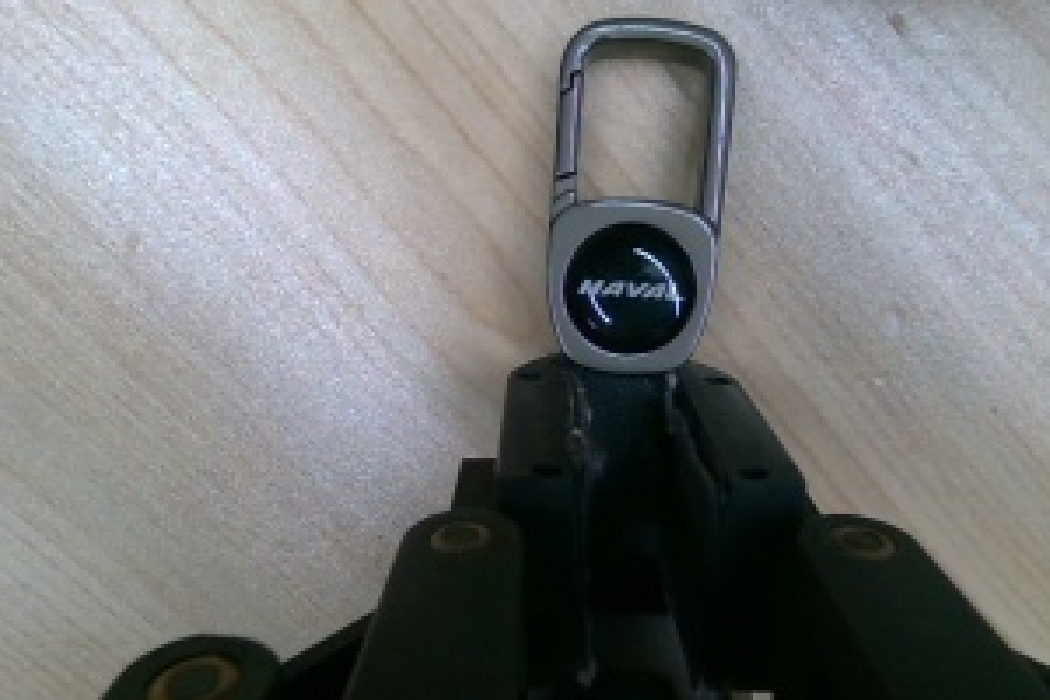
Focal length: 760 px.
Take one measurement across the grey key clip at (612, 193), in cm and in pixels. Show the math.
Actual size ≈ 2.2 cm
Edges: (553, 190), (721, 201)
Apparent size = √((721 − 553)² + (201 − 190)²) = 168 px
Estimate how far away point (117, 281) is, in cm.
10.1
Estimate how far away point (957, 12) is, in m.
0.10
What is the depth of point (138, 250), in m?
0.10
